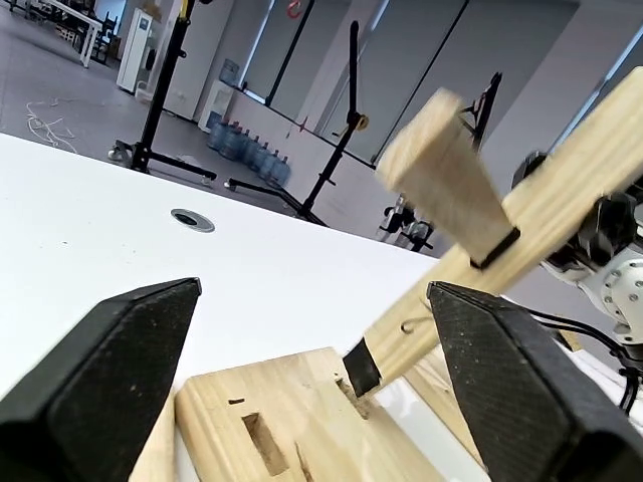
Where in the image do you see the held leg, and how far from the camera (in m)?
(472, 277), 0.187 m

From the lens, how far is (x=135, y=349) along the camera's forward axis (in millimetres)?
65

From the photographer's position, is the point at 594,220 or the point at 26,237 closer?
the point at 594,220

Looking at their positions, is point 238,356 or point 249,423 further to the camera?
point 238,356

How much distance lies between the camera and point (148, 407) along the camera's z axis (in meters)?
0.07

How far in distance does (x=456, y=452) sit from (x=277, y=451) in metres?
0.20

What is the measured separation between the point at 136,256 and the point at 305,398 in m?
0.21

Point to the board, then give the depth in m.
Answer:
(291, 422), 0.183 m

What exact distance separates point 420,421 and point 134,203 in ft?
1.32

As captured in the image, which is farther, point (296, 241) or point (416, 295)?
point (296, 241)

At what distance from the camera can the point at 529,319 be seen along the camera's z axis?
0.07 metres

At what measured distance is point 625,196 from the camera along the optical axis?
0.15 metres

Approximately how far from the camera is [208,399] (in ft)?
0.56

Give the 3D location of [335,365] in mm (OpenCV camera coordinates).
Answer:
(11, 85, 253)

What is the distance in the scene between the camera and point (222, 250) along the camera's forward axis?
386 millimetres

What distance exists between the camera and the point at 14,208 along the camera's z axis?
0.859 ft

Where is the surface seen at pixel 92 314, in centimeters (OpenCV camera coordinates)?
(-4.7, 1.1, 6.3)

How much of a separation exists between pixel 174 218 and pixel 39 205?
13.2 centimetres

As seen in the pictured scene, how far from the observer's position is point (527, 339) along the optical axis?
0.06 m
